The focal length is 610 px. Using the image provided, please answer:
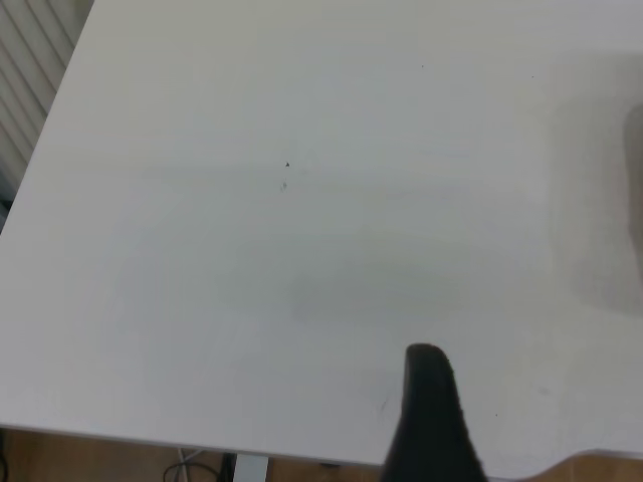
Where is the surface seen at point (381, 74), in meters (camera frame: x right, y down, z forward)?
(0.047, -0.155, 0.551)

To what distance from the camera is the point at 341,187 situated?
49.5 centimetres

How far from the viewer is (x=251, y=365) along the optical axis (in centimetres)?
42.6

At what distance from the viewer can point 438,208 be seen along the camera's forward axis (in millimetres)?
487

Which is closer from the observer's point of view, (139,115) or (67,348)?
(67,348)

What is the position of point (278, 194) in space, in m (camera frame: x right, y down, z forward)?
(-0.040, -0.043, 0.491)

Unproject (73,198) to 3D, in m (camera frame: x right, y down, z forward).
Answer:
(-0.200, -0.039, 0.488)

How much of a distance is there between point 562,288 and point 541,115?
0.163m

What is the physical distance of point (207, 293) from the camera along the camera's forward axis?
451 mm

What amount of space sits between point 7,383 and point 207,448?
14.4 centimetres

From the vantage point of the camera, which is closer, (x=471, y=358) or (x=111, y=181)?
(x=471, y=358)

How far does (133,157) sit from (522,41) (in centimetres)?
36.4

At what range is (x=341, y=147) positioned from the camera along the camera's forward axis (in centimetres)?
51.4

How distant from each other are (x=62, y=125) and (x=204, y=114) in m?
0.118

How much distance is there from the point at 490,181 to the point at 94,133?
329mm

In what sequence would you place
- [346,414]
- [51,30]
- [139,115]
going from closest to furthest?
[346,414] → [139,115] → [51,30]

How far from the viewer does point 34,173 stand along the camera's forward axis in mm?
499

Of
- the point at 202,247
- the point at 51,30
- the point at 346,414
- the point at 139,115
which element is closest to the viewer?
the point at 346,414

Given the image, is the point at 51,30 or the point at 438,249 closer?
the point at 438,249

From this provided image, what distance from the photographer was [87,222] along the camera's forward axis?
1.569 ft

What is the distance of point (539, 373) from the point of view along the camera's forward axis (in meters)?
0.426

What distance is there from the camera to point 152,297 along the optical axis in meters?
0.449

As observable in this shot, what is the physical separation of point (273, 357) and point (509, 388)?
163 mm
